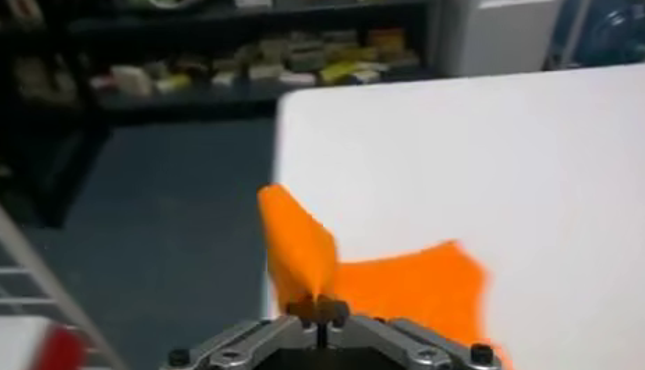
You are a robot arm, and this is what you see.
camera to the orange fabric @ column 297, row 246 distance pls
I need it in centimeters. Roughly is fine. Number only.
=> 26
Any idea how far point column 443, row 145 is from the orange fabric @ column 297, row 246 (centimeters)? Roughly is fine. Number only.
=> 32
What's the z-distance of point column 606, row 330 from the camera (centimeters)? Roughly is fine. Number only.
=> 36
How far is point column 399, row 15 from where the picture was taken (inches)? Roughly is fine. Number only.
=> 74
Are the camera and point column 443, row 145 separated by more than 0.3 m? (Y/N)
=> Y
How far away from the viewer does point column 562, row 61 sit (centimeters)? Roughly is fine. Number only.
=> 176
